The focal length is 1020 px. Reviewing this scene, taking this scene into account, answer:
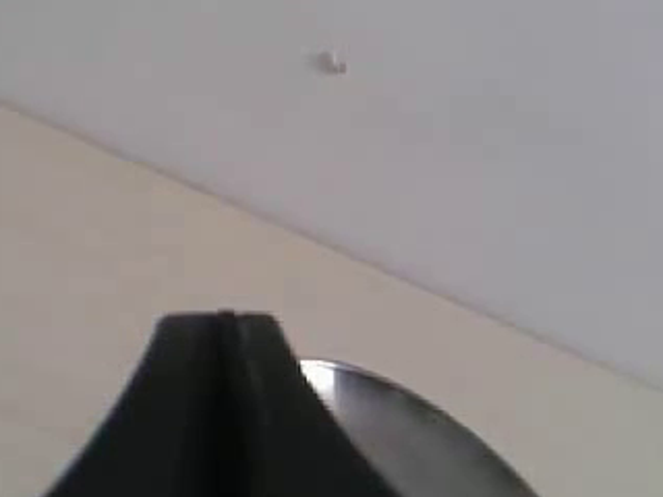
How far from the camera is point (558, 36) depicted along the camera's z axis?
67.2 centimetres

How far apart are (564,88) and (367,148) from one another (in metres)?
0.14

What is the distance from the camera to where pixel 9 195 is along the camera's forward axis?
22.65 inches

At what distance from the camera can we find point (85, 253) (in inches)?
22.35

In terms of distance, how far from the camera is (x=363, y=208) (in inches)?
28.63

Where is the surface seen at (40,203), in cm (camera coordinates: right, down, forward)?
(-17.0, -2.5, 58.5)

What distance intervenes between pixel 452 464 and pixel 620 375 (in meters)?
0.28

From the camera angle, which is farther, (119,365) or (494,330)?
(494,330)

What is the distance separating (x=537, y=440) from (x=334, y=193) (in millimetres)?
202

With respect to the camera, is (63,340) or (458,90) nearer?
(63,340)

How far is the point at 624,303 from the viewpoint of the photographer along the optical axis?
790 millimetres

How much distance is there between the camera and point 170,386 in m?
0.10

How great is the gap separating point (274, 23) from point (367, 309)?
0.20 meters

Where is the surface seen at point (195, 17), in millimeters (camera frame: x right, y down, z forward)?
(-86, -148, 639)

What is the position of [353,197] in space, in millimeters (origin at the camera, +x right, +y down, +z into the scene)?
(15, -36, 722)

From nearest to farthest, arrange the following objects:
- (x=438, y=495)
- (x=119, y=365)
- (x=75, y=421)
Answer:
(x=75, y=421) → (x=119, y=365) → (x=438, y=495)

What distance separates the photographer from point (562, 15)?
2.183 feet

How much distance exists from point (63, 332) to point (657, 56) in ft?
1.40

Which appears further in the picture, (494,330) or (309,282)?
(494,330)

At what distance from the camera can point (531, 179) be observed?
0.73 meters

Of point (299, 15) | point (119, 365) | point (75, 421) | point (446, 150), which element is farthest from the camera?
point (446, 150)

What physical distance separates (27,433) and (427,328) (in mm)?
345

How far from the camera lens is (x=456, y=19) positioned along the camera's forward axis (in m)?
0.66
